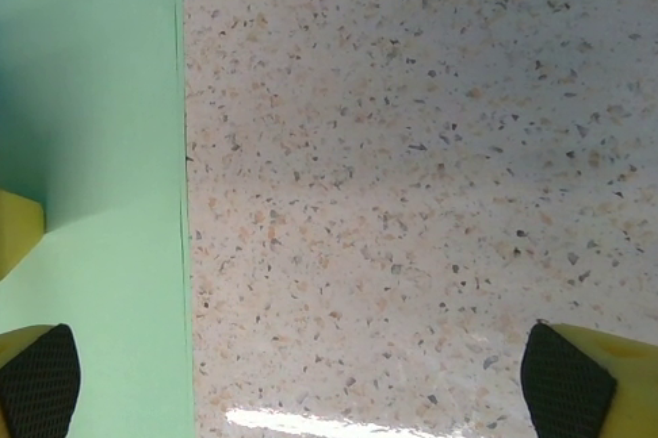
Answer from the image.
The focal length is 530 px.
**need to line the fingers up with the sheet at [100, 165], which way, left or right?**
Left.

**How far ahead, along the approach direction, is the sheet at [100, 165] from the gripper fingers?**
12.7 centimetres.

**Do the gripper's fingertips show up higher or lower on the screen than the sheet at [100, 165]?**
Lower.

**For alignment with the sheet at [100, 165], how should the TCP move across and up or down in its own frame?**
8.1 centimetres left, 2.9 centimetres down.

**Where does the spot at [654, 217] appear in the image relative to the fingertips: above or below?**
Above.

